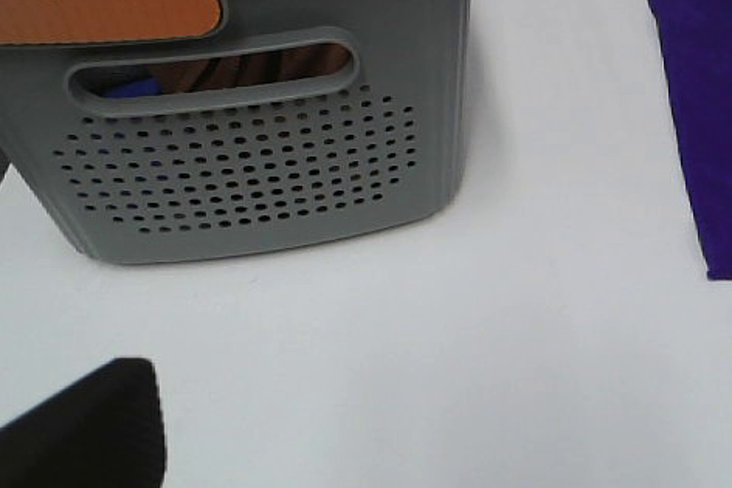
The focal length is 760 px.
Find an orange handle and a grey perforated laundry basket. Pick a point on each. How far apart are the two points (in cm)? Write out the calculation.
Orange handle: at (62, 10), depth ≈ 29.9 cm
Grey perforated laundry basket: at (208, 174), depth ≈ 39.9 cm
Offset across the image ≈ 6.3 cm
Depth offset = 39.9 - 29.9 = 10.0 cm
Straight-line distance = sqrt(offset across the image^2 + depth offset^2) = sqrt(6.3^2 + 10.0^2) = 11.8 cm
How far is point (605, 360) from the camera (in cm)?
42.0
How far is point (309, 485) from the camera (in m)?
0.375
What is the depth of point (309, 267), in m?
0.459
